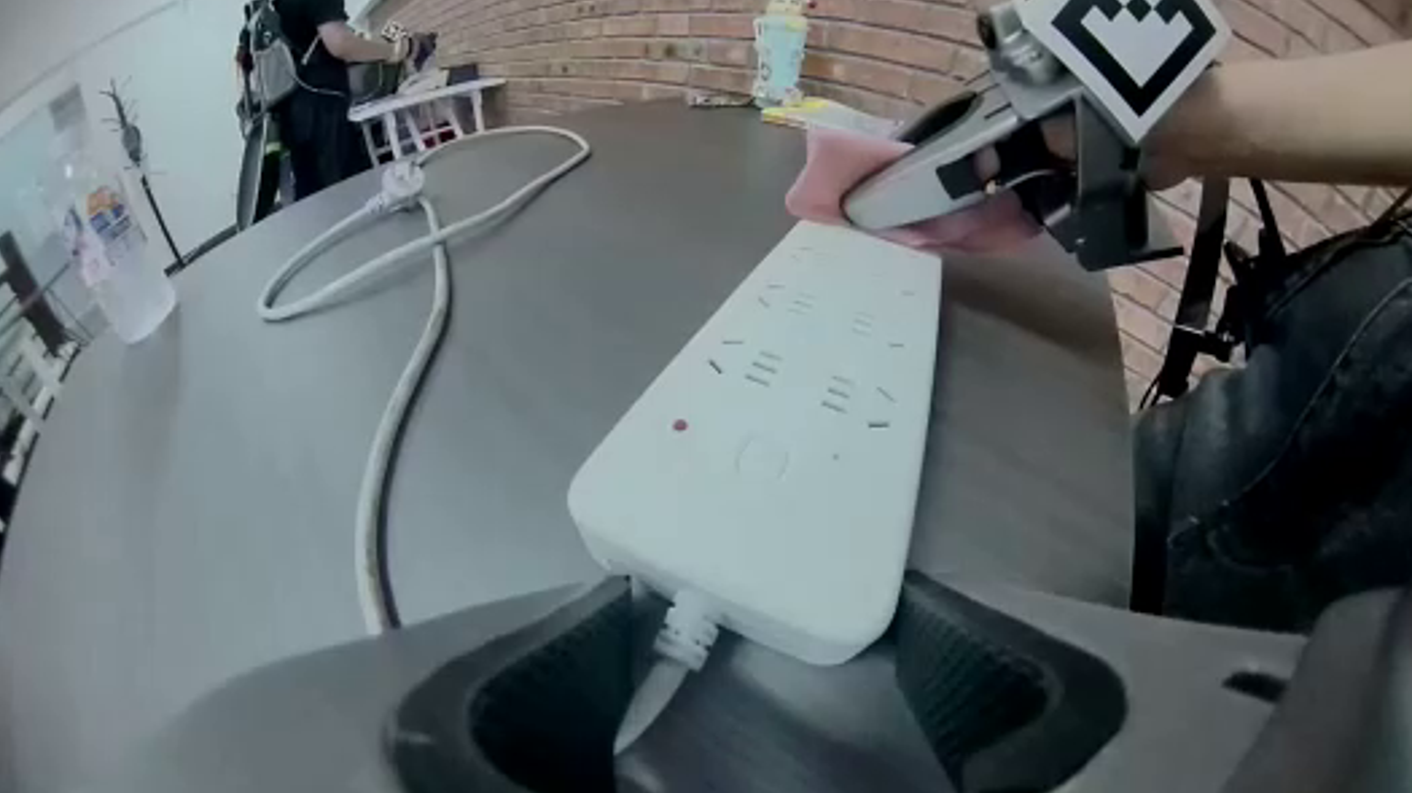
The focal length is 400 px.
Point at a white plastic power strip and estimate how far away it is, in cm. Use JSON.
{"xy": [754, 485], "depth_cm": 9.9}
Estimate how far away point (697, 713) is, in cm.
8.4
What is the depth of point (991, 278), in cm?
26.5
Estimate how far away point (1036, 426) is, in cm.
16.5
